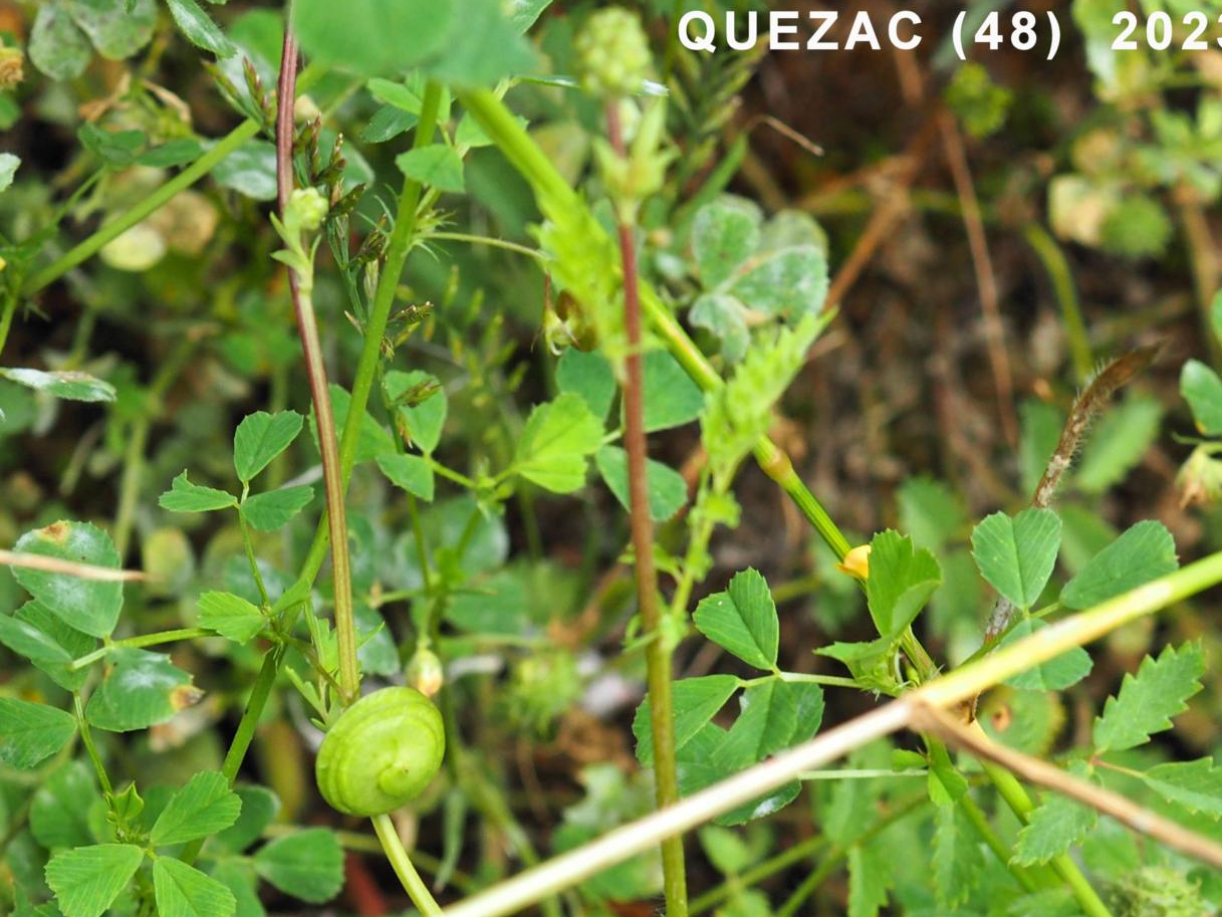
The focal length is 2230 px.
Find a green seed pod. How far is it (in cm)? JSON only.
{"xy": [381, 752], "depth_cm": 22.3}
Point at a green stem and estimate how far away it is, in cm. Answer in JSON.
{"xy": [653, 592], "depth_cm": 21.1}
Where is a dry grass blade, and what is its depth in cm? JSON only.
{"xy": [1160, 830], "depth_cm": 20.8}
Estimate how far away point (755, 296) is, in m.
0.293
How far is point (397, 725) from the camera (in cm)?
22.4
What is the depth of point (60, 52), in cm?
29.6
